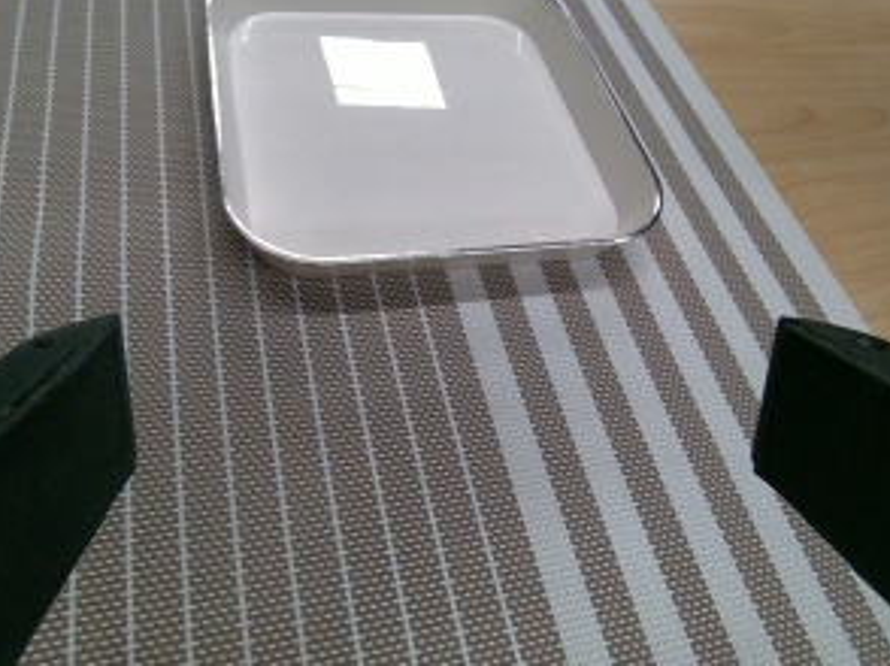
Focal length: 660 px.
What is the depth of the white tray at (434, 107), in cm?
25.3
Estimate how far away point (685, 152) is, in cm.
27.1
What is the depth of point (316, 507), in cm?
17.2
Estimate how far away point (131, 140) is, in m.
0.228
